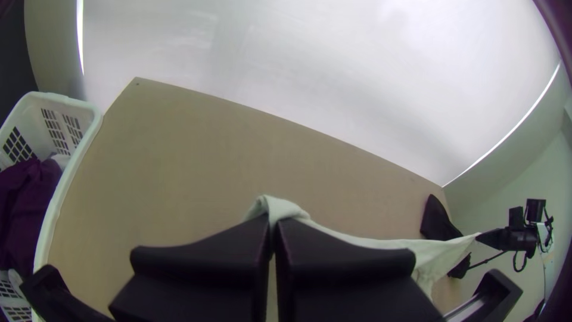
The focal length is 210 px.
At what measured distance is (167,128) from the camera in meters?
0.358

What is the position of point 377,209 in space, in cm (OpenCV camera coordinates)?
(26.4, 11.0, 45.6)

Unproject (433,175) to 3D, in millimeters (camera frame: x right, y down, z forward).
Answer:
(837, 52, 821)

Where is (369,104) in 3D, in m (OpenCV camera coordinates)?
(0.304, -0.188, 0.566)

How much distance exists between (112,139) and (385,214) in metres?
0.632

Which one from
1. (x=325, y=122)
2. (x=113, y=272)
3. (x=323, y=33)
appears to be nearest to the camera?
(x=113, y=272)

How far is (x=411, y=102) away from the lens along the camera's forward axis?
0.532 meters

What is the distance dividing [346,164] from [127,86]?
57.4cm

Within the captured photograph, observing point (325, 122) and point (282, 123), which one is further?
point (325, 122)

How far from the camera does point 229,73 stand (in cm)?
52.3

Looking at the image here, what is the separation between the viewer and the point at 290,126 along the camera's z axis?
0.490 m

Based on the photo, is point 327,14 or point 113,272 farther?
point 327,14

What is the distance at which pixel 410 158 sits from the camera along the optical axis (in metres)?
0.740

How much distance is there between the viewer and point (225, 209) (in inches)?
12.63

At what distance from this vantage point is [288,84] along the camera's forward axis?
1.786ft

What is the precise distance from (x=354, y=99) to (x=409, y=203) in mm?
366

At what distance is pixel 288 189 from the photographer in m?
0.388

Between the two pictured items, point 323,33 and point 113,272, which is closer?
point 113,272

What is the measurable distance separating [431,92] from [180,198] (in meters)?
0.743

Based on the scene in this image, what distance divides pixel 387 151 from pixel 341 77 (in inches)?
15.31

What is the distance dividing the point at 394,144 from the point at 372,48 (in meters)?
0.403

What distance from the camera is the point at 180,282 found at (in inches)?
1.54

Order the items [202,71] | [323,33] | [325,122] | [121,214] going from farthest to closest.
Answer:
[325,122] → [202,71] → [323,33] → [121,214]
